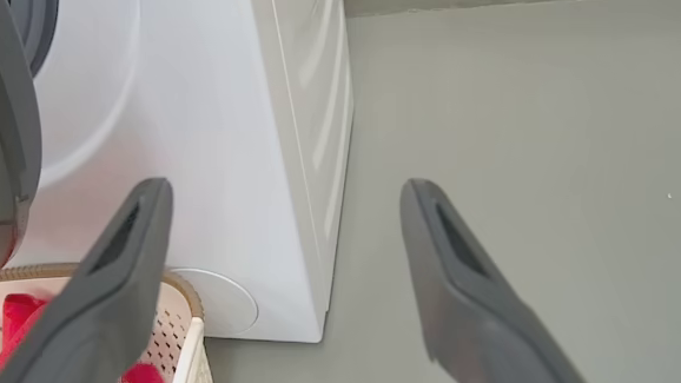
Taking depth into account, what's the distance between point <185, 83> and point <114, 172>? Report lengths in inches. Digits only. Answer: 4.6
Taking depth into account, what's the distance between point <179, 39> and point <540, 106>? Report lengths in inches. Digits only. Answer: 26.7
Taking depth into account, what's the distance between point <355, 355> and point <338, 196>? Report lengths in inches. Digits only. Answer: 8.0
